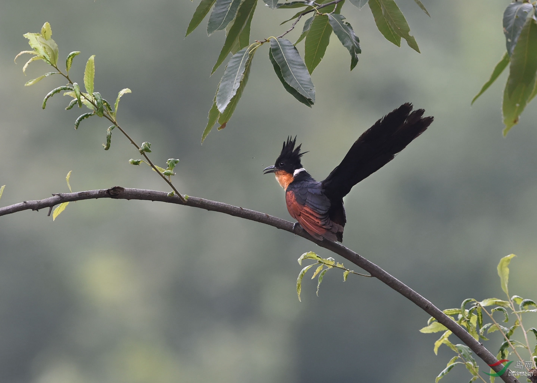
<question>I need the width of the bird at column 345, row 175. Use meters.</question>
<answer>0.133 m</answer>
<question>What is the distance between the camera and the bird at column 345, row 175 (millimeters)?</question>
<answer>1153 mm</answer>
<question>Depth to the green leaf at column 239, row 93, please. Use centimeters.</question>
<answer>84.5 cm</answer>
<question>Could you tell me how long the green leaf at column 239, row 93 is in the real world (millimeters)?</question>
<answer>119 mm</answer>
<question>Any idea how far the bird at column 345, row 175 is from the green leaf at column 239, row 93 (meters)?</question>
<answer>0.367 m</answer>
